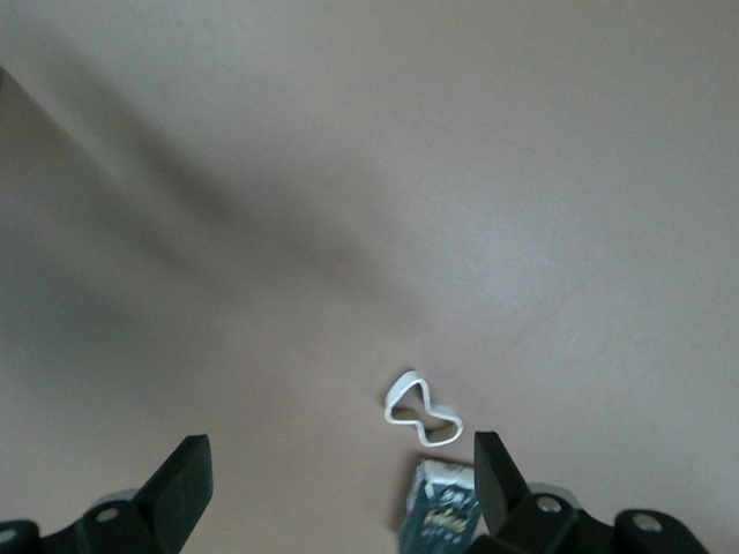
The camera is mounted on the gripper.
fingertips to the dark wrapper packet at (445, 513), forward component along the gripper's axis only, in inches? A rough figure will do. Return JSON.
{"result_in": 6}
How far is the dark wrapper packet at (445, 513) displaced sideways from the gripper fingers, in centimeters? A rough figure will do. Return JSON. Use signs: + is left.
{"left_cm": -6}
